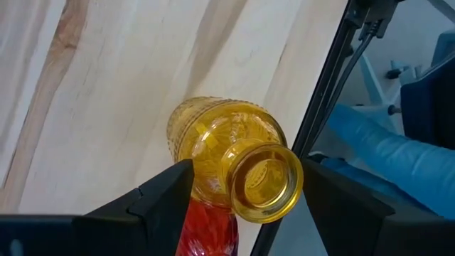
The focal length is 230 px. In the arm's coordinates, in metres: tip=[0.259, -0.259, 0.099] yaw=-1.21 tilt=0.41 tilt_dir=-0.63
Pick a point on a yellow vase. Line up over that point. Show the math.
Yellow vase: pixel (225, 134)
Going straight down, the gripper lands at: (250, 170)
Offset right in the picture ≈ -0.008 m
Offset up in the picture ≈ 0.016 m
Picture right, in the arm's axes = (cos(yaw), sin(yaw)) = (cos(-1.21), sin(-1.21)) = (0.353, -0.936)
Picture up, in the arm's axes = (-sin(yaw), cos(yaw)) = (0.936, 0.353)
Move = offset right × picture right + offset up × picture up = -0.008 × (0.353, -0.936) + 0.016 × (0.936, 0.353) = (0.012, 0.013) m
Goal = tip + move = (0.259, -0.259) + (0.012, 0.013) = (0.271, -0.246) m
Distance to move = √(0.012² + 0.013²) = 0.018 m
Lined up to begin with (within 0.02 m)? 0.018 < 0.02, so yes
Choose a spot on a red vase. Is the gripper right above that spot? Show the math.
Red vase: pixel (209, 237)
Going straight down, the gripper lands at: (250, 170)
Offset right in the picture ≈ -0.009 m
Offset up in the picture ≈ -0.056 m
Picture right, in the arm's axes = (cos(yaw), sin(yaw)) = (cos(-1.21), sin(-1.21)) = (0.353, -0.936)
Picture up, in the arm's axes = (-sin(yaw), cos(yaw)) = (0.936, 0.353)
Move = offset right × picture right + offset up × picture up = -0.009 × (0.353, -0.936) + (-0.056) × (0.936, 0.353) = (-0.056, -0.011) m
Goal = tip + move = (0.259, -0.259) + (-0.056, -0.011) = (0.203, -0.270) m
Distance to move = √((-0.056)² + (-0.011)²) = 0.057 m
Lined up (within 0.02 m)? 0.057 ≥ 0.02, so no
